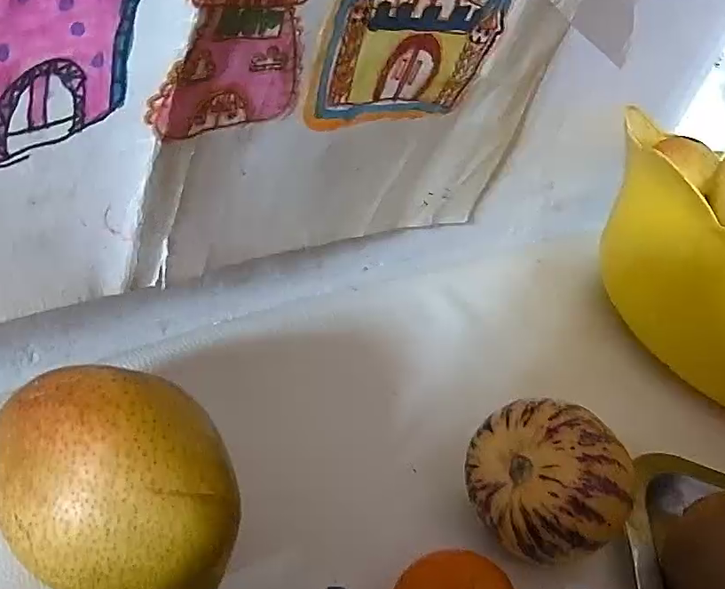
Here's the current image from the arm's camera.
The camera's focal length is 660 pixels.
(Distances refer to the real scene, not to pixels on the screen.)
Straight-line distance, the point at (574,96) to the point at (240,314): 20.1 centimeters.
The range from the camera to the point at (694,225) is 27.1 centimeters.
Weighing the point at (666,554) against the point at (158,424) for camera distance, the nearer is the point at (158,424).
The point at (240,314) sits 24.0 centimeters from the camera.
The point at (574,96) appears at a camera distance of 31.6 centimeters.
